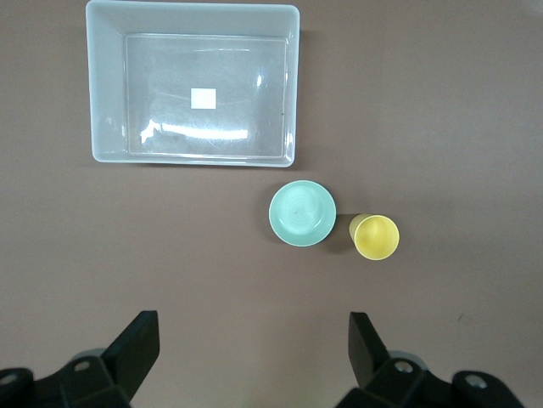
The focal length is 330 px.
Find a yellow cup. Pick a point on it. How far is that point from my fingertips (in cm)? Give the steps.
Where the fingertips would meet: at (253, 332), depth ≈ 16.4 cm
Yellow cup: at (374, 233), depth ≈ 59.5 cm
Ahead = object depth - fingertip depth = 59.5 - 16.4 = 43.1 cm
Right of the fingertips ≈ 19.2 cm
Down from the fingertips ≈ -1.6 cm
Total distance = sqrt(ahead^2 + right^2 + down^2) = sqrt(43.1^2 + 19.2^2 + (-1.6)^2) = 47.2 cm
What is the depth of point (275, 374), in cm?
67.7
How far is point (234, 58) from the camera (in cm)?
58.9
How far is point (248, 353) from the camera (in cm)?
67.0
